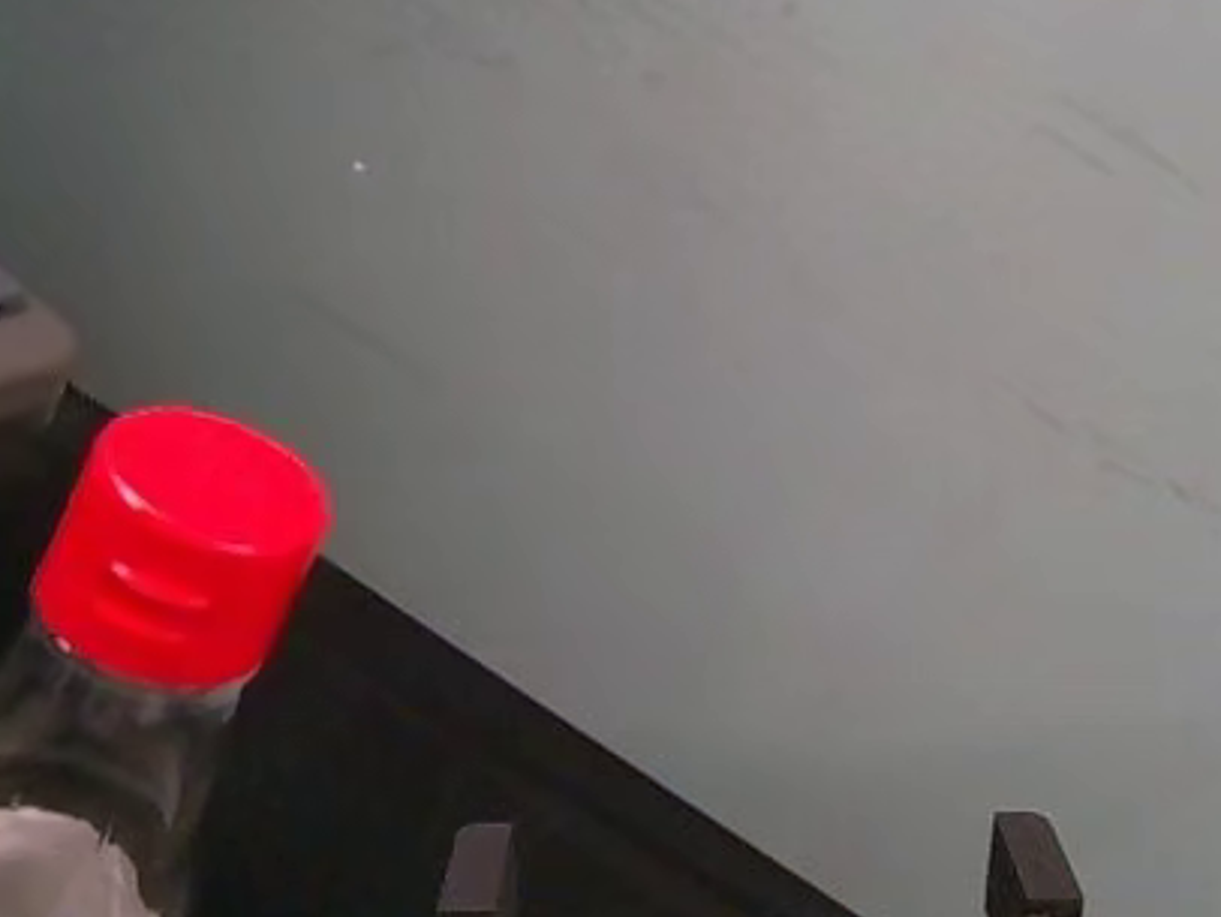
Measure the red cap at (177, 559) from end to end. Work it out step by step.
Real size ~ 3.3 cm
Edges: (127, 675), (237, 425)
Size in pixels = sqrt((237 - 127)**2 + (675 - 425)**2) = 273 px
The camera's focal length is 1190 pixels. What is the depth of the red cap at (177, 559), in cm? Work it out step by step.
Distance from the camera = focal length * real size / size in pixels = 1190 * 3.3 / 273 = 14.4 cm
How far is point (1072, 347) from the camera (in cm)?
64.5
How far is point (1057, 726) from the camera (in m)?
0.706
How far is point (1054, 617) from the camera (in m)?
0.688
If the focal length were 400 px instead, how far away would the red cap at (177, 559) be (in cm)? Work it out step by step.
Distance from the camera = focal length * real size / size in pixels = 400 * 3.3 / 273 = 4.8 cm
